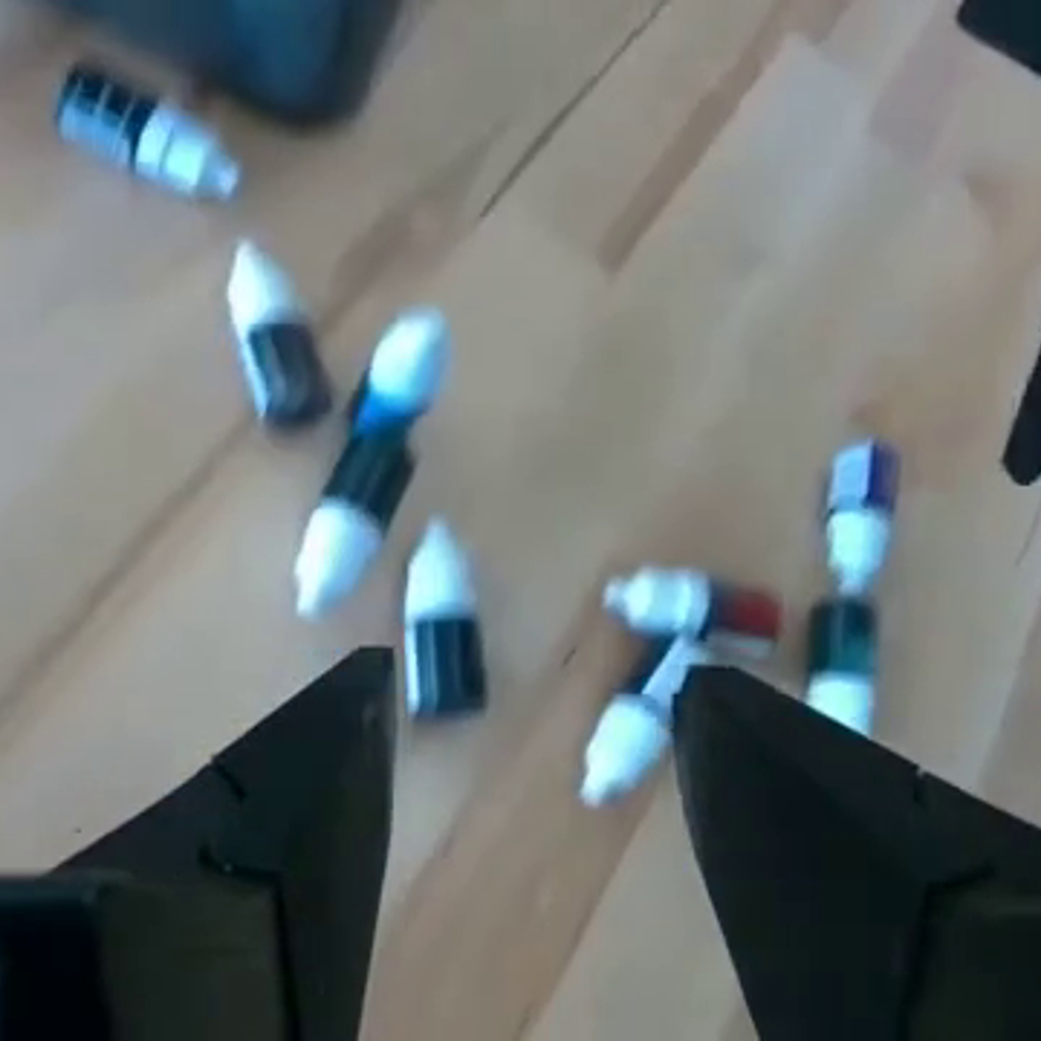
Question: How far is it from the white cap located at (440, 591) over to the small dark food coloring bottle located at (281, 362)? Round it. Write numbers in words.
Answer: six centimetres

